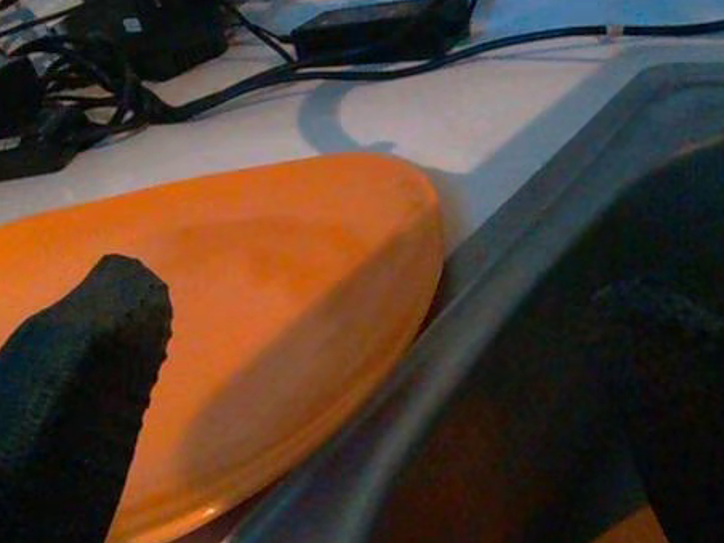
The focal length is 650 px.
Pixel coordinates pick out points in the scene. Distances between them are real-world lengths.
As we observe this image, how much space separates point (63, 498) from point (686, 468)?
72 mm

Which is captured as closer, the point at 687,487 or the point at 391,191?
the point at 687,487

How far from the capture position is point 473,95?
0.380m

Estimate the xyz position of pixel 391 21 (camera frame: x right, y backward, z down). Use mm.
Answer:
(21, -449, -178)

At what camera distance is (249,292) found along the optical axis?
244mm

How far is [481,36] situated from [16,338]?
0.435 metres

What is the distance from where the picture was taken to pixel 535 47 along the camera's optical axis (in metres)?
0.420

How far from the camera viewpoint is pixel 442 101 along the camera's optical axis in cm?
38.1

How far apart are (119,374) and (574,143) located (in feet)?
0.883

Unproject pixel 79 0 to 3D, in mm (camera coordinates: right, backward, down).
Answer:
(-253, -551, -242)

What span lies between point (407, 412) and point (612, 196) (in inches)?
5.56

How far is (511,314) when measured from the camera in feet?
0.727

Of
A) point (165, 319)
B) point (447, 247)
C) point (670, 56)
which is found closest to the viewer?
point (165, 319)

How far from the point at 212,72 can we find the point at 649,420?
0.535 metres

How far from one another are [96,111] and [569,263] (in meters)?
0.397

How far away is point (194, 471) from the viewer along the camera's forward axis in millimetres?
174

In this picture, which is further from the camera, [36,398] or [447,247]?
[447,247]

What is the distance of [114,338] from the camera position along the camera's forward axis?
3.05 inches

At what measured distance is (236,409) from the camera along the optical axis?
0.630 feet

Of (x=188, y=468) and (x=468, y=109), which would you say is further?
(x=468, y=109)

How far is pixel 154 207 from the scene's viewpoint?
0.315 meters

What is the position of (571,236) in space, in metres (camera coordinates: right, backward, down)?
(0.081, -0.250, -0.014)

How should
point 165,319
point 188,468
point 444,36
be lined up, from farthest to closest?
point 444,36 > point 188,468 > point 165,319
